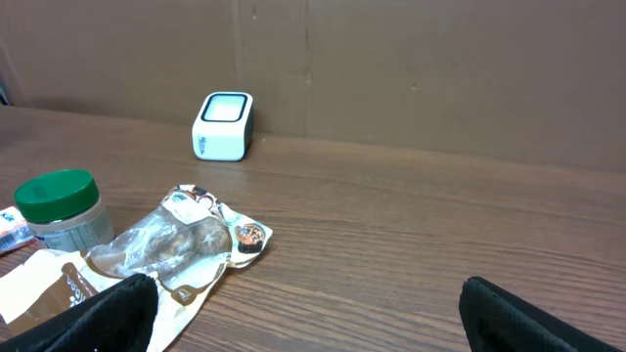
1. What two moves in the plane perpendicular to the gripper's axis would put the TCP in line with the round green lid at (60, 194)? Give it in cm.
Move the gripper 24.2 cm left and 7.1 cm down.
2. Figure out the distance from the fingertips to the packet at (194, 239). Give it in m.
I'd put it at 0.264 m.
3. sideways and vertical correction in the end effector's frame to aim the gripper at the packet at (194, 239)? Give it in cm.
In the end effector's frame, pointing the fingers straight at the packet at (194, 239) calls for a shift of 12.1 cm left and 12.5 cm down.
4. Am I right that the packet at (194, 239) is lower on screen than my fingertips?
No.
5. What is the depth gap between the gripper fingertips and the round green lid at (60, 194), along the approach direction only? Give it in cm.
Looks like 19.4 cm.
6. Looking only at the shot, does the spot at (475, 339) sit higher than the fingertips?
No.
